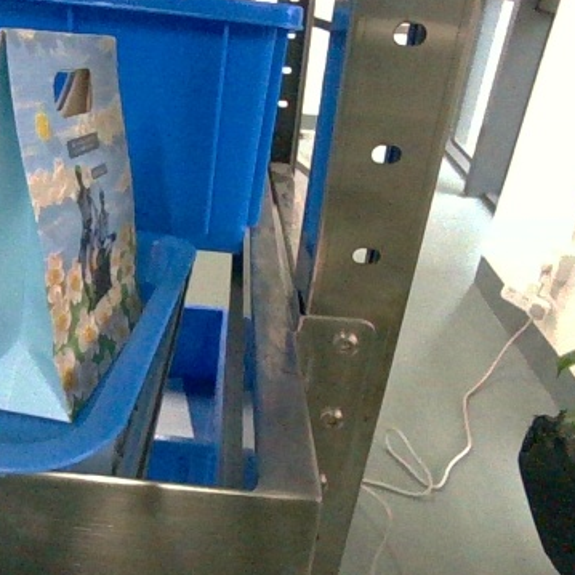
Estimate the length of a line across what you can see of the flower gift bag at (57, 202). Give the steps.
Real size: about 16.2 cm
Edge pixels: (36, 416), (74, 35)
Size in pixels = sqrt((74 - 36)^2 + (416 - 35)^2) = 383 px
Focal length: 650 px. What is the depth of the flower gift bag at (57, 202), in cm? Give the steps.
Distance = focal length * real size / size in pixels = 650 * 16.2 / 383 = 27.5 cm
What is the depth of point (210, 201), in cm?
44.5
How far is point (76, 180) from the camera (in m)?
0.28
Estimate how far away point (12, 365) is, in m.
0.27
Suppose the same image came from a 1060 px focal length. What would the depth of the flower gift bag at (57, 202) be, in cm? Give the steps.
Distance = focal length * real size / size in pixels = 1060 * 16.2 / 383 = 44.8 cm
